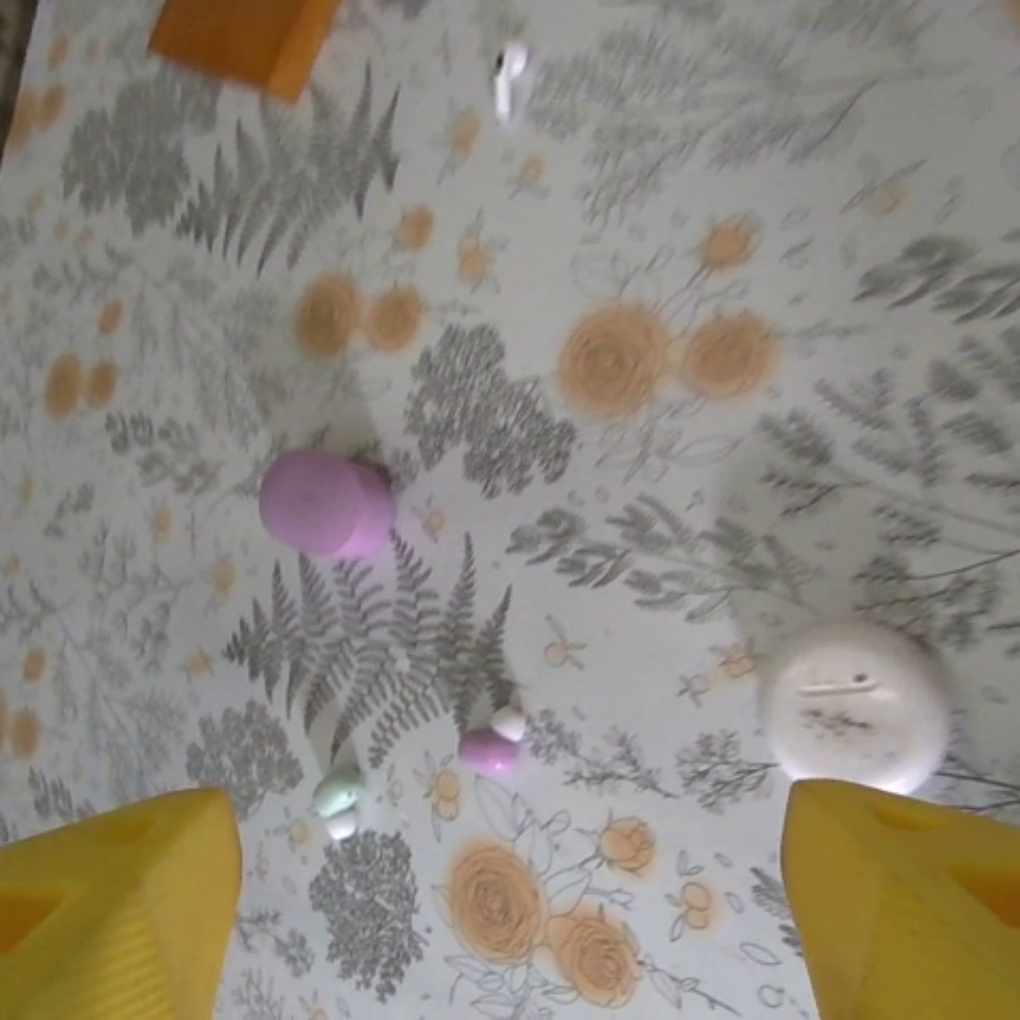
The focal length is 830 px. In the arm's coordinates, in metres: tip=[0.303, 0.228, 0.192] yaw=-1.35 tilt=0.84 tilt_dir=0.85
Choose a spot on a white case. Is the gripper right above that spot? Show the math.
White case: at (855, 706)
Going straight down, the gripper lands at: (828, 740)
Error right in the image: about 0.008 m
Error up in the image: about 0.008 m
Image right, in the arm's axes = (cos(yaw), sin(yaw)) = (cos(-1.35), sin(-1.35)) = (0.219, -0.976)
Image up, in the arm's axes = (-sin(yaw), cos(yaw)) = (0.976, 0.219)
Move = error right * image right + error up * image up = 0.008 * (0.219, -0.976) + 0.008 * (0.976, 0.219) = (0.010, -0.006) m
Target = tip + move = (0.303, 0.228) + (0.010, -0.006) = (0.313, 0.222) m
Length of the move = sqrt(0.010^2 + (-0.006)^2) = 0.012 m
Lined up (within 0.02 m)? 0.012 < 0.02, so yes
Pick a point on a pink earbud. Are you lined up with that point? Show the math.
Pink earbud: at (491, 749)
Going straight down, the gripper lands at: (828, 740)
Error right in the image: about -0.116 m
Error up in the image: about -0.006 m
Image right, in the arm's axes = (cos(yaw), sin(yaw)) = (cos(-1.35), sin(-1.35)) = (0.219, -0.976)
Image up, in the arm's axes = (-sin(yaw), cos(yaw)) = (0.976, 0.219)
Move = error right * image right + error up * image up = -0.116 * (0.219, -0.976) + (-0.006) * (0.976, 0.219) = (-0.031, 0.112) m
Target = tip + move = (0.303, 0.228) + (-0.031, 0.112) = (0.272, 0.340) m
Length of the move = sqrt((-0.031)^2 + 0.112^2) = 0.116 m
Lined up (within 0.02 m)? 0.116 >= 0.02, so no
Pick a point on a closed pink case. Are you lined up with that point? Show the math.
Closed pink case: at (326, 504)
Going straight down, the gripper lands at: (828, 740)
Error right in the image: about -0.176 m
Error up in the image: about 0.086 m
Image right, in the arm's axes = (cos(yaw), sin(yaw)) = (cos(-1.35), sin(-1.35)) = (0.219, -0.976)
Image up, in the arm's axes = (-sin(yaw), cos(yaw)) = (0.976, 0.219)
Move = error right * image right + error up * image up = -0.176 * (0.219, -0.976) + 0.086 * (0.976, 0.219) = (0.045, 0.191) m
Target = tip + move = (0.303, 0.228) + (0.045, 0.191) = (0.348, 0.419) m
Length of the move = sqrt(0.045^2 + 0.191^2) = 0.196 m
Lined up (within 0.02 m)? 0.196 >= 0.02, so no
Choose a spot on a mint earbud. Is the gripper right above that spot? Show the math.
Mint earbud: at (338, 797)
Going straight down, the gripper lands at: (828, 740)
Error right in the image: about -0.192 m
Error up in the image: about -0.026 m
Image right, in the arm's axes = (cos(yaw), sin(yaw)) = (cos(-1.35), sin(-1.35)) = (0.219, -0.976)
Image up, in the arm's axes = (-sin(yaw), cos(yaw)) = (0.976, 0.219)
Move = error right * image right + error up * image up = -0.192 * (0.219, -0.976) + (-0.026) * (0.976, 0.219) = (-0.067, 0.182) m
Target = tip + move = (0.303, 0.228) + (-0.067, 0.182) = (0.236, 0.410) m
Length of the move = sqrt((-0.067)^2 + 0.182^2) = 0.194 m
Lined up (within 0.02 m)? 0.194 >= 0.02, so no
